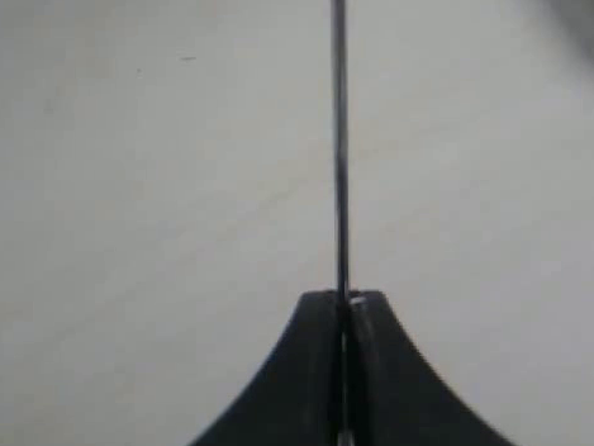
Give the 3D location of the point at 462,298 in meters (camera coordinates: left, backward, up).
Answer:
(-0.049, -0.186, -0.022)

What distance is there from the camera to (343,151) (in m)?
0.191

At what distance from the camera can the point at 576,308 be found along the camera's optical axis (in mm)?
179

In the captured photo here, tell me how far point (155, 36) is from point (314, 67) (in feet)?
0.177

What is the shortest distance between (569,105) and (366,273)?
0.078 metres

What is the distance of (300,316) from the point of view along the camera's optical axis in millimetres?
105

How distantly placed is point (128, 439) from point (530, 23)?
179mm

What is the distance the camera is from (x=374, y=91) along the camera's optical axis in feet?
0.619

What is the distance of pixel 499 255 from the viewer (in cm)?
18.3

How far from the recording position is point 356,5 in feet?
0.620

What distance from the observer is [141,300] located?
206 mm

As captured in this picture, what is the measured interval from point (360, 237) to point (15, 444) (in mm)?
131

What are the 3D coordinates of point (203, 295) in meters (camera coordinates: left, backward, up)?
(0.029, -0.202, -0.023)

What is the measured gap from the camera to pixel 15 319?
21.5 cm

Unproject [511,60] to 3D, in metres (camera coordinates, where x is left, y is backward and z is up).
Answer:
(-0.064, -0.180, 0.048)

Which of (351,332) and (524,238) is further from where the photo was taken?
(524,238)

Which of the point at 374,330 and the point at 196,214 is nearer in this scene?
the point at 374,330

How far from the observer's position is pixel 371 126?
18.9 centimetres

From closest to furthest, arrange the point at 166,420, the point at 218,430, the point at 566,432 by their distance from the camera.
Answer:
the point at 218,430 → the point at 566,432 → the point at 166,420

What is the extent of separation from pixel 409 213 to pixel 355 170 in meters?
0.021

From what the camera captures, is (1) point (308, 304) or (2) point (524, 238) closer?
(1) point (308, 304)

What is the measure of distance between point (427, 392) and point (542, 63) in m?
0.130

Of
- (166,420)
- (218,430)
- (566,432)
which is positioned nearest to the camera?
(218,430)
